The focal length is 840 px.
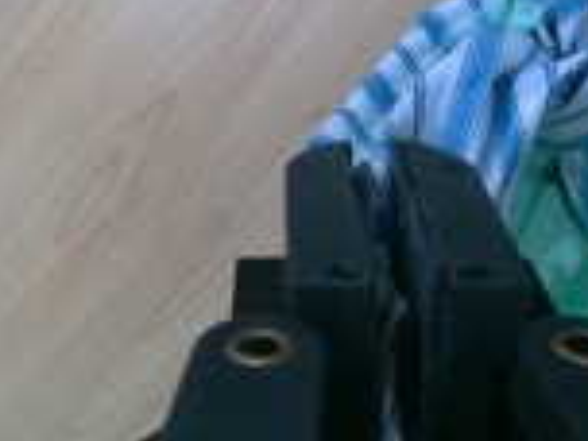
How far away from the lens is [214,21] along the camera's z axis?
0.948 feet

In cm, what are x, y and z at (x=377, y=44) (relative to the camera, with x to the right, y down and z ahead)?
(2.7, -5.7, 26.7)

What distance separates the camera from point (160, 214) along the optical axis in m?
0.262

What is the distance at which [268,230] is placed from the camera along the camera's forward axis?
9.83 inches

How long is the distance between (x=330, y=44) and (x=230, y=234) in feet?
0.234

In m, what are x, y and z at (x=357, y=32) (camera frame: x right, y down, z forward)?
(0.021, -0.061, 0.271)

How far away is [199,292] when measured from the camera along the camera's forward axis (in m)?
0.248

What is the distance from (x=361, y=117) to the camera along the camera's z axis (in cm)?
10.3

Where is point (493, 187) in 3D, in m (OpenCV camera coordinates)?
(0.023, -0.004, 0.095)

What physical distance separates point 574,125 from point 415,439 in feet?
0.175

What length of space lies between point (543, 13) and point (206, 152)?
169mm

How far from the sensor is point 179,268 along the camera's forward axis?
252mm

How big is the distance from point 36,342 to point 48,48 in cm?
11.3

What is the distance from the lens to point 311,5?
11.03 inches

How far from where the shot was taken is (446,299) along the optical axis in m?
0.073

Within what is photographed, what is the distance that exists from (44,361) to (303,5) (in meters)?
0.141

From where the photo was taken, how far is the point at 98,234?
0.870ft
